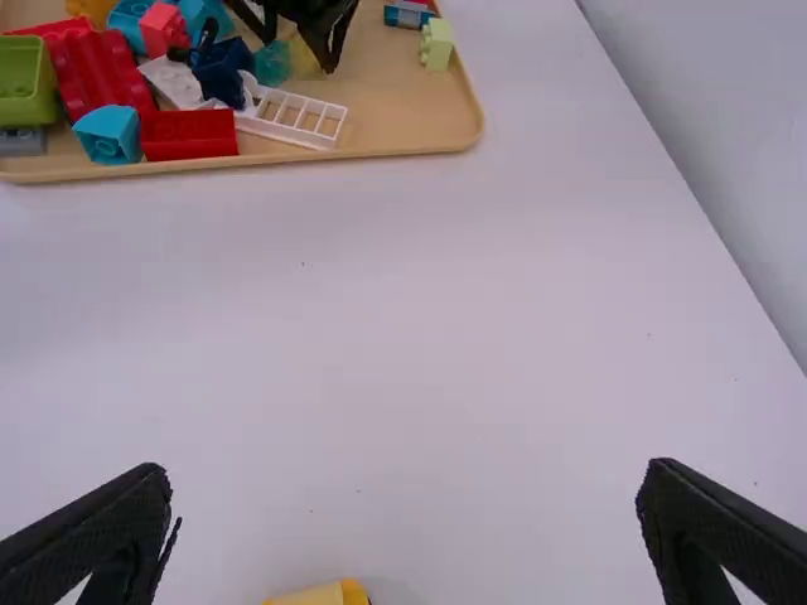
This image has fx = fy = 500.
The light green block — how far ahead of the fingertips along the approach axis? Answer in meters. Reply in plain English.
About 0.422 m.
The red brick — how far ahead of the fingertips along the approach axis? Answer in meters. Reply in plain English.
About 0.297 m.
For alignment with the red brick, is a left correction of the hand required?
yep
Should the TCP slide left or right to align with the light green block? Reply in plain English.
For the light green block, it's right.
